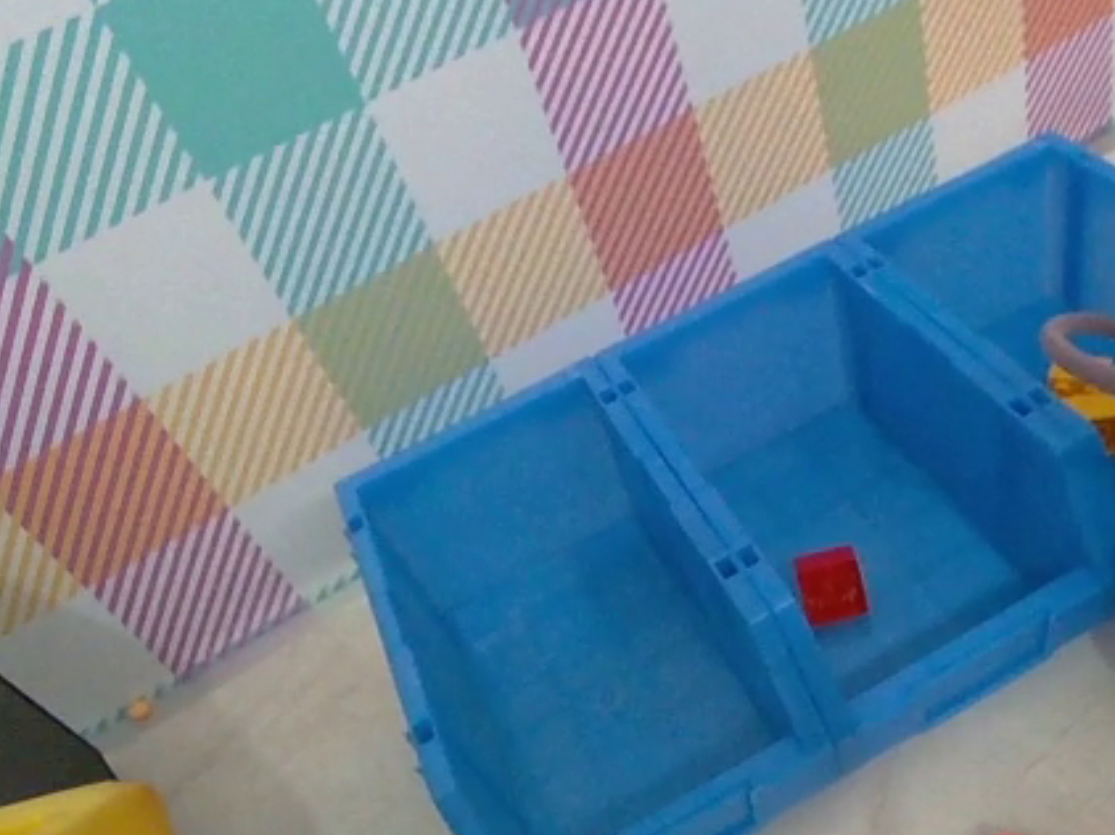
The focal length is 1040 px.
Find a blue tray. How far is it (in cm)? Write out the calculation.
Location: (624, 693)
Opposite edges: (719, 300), (931, 723)
Size in the image = √((931 - 719)² + (723 - 300)²) = 473 px
Real size ≈ 24.6 cm
Depth = focal length × real size / size in the image = 1040 × 24.6 / 473 = 54.1 cm
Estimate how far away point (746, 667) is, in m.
0.49
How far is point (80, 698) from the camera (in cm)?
61.1
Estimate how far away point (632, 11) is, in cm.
57.1
